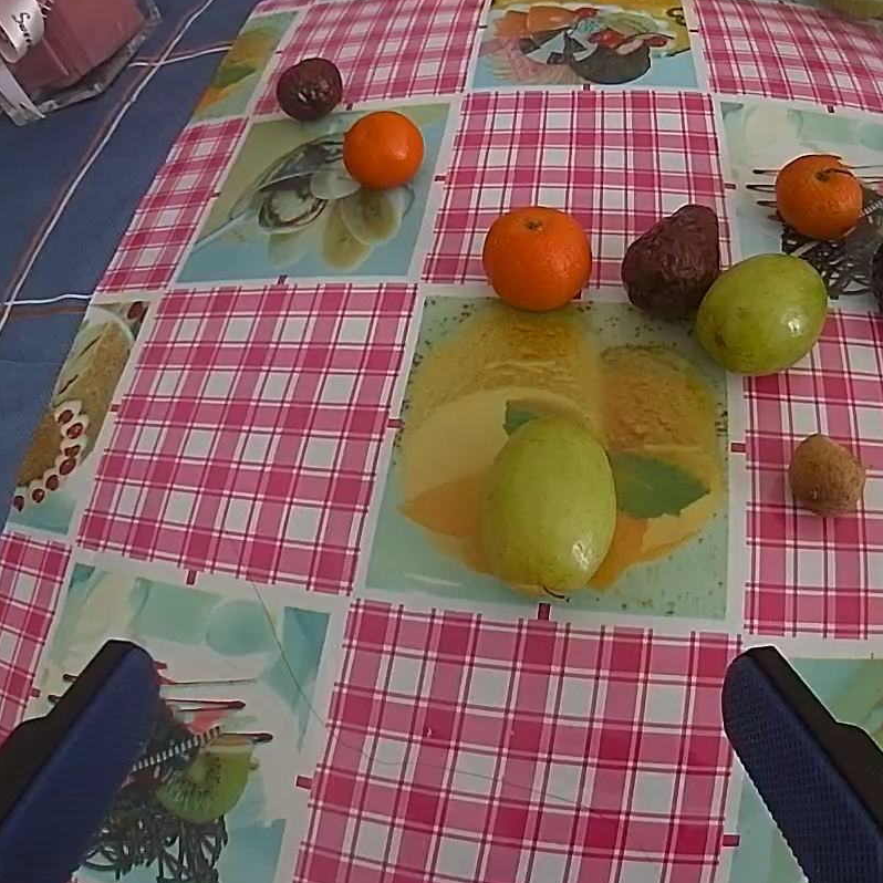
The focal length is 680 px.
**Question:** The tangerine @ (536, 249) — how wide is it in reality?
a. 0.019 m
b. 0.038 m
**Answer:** b.

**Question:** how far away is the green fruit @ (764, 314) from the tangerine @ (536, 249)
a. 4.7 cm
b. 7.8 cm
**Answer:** b.

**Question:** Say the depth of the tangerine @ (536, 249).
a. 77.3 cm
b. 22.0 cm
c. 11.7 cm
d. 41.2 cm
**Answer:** b.

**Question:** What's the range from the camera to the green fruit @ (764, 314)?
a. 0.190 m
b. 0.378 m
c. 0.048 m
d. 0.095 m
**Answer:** a.

